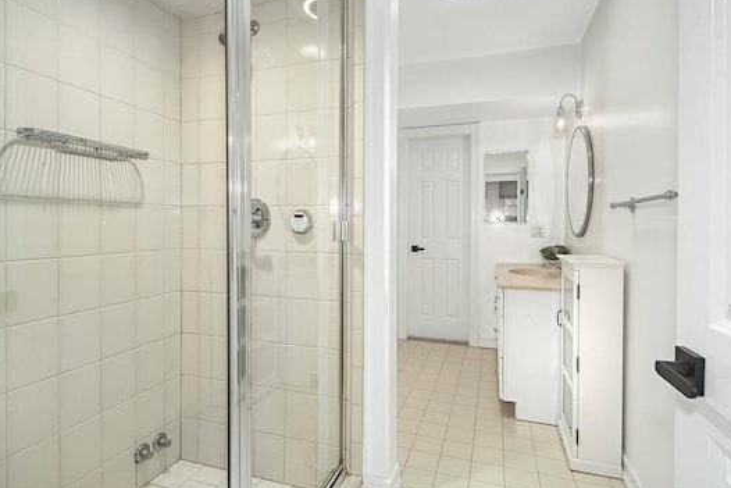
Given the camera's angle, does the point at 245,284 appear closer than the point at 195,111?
Yes

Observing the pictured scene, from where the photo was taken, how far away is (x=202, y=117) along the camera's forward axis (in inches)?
49.2

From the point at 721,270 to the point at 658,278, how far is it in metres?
1.02

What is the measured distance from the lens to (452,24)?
2618mm

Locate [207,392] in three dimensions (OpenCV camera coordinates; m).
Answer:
(-0.54, 0.51, 1.26)

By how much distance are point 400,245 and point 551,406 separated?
2169 millimetres

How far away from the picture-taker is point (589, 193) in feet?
7.86

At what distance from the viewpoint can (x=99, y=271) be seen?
4.08 ft

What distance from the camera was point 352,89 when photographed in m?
1.56

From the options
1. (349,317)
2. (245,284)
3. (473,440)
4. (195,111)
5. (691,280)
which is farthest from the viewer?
(473,440)

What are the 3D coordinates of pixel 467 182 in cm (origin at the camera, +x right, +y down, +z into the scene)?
(106, -63, 378)

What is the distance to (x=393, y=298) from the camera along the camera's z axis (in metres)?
1.68

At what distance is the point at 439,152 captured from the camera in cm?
388

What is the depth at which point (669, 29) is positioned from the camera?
1349 millimetres

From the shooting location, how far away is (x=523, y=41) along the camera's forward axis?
9.17 feet

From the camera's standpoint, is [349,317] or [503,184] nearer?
[349,317]

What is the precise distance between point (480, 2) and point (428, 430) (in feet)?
8.92

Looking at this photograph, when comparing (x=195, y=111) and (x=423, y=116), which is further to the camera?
(x=423, y=116)

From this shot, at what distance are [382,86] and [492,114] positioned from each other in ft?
7.11

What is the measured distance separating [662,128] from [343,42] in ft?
4.34

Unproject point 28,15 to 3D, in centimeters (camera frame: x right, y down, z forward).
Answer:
(-98, -66, 108)

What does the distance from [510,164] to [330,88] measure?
2.53 meters

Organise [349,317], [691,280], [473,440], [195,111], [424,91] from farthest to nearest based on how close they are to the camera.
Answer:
[424,91] → [473,440] → [349,317] → [195,111] → [691,280]
